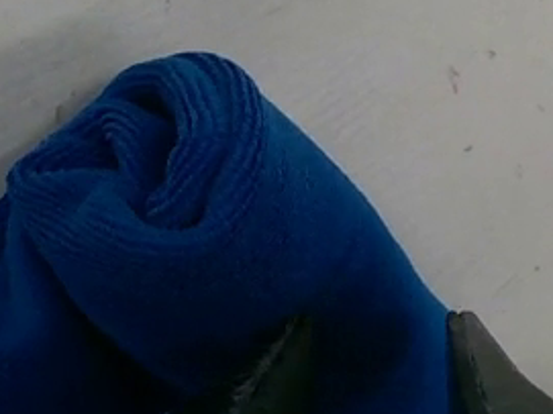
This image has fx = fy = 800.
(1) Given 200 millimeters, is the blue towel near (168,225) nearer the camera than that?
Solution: yep
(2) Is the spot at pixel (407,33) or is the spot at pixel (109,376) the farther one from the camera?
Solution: spot at pixel (407,33)
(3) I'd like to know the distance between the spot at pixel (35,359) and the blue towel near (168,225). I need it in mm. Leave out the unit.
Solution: 38
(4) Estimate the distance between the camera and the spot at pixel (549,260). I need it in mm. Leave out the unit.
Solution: 238
